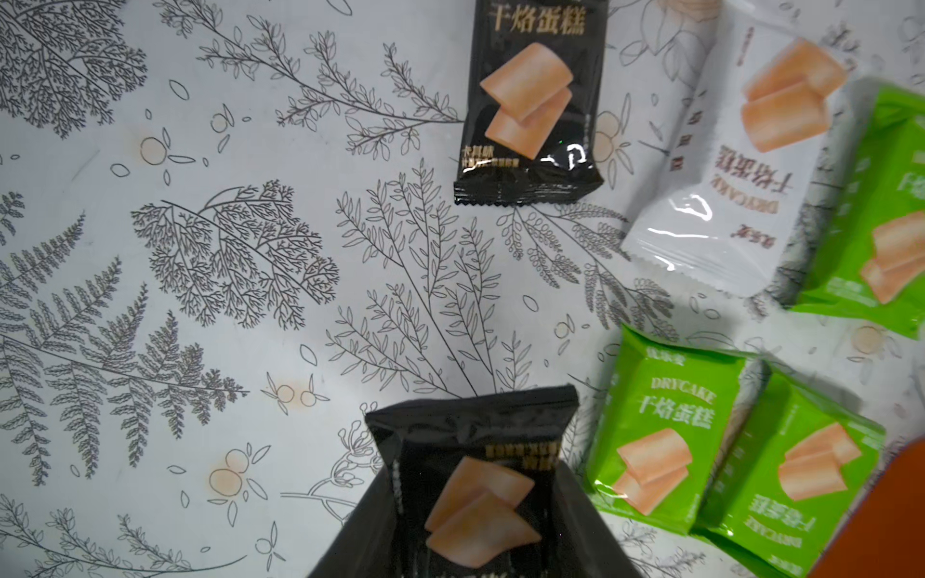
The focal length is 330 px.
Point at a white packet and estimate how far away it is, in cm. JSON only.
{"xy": [714, 227], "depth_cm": 11.6}
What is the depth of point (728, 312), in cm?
13.5
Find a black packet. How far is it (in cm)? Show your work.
Location: (499, 177)
Edges: (468, 100), (597, 103)
Size in the image = √((597 - 468)² + (103 - 100)²) = 129 px
Real size ≈ 4.3 cm
Distance = focal length × real size / size in the image = 330 × 4.3 / 129 = 11.0 cm
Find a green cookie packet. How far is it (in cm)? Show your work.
Location: (672, 394)
Edges: (638, 519), (684, 348)
Size in the image = √((684 - 638)² + (519 - 348)²) = 177 px
Real size ≈ 6.8 cm
Distance = focal length × real size / size in the image = 330 × 6.8 / 177 = 12.7 cm
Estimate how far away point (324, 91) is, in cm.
12.0
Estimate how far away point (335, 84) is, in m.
0.119
